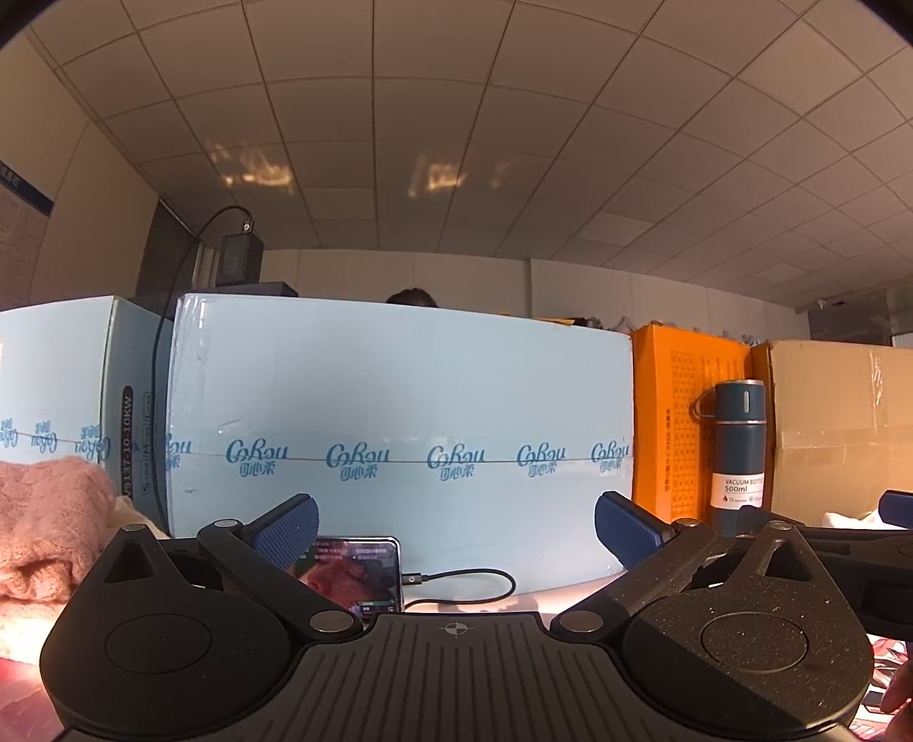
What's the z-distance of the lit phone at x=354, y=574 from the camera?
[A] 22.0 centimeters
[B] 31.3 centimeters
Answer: B
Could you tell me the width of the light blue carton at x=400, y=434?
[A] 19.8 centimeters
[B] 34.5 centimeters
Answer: A
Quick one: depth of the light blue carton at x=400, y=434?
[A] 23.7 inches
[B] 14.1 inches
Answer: B
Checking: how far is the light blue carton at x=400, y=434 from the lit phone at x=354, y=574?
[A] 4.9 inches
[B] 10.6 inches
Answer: A
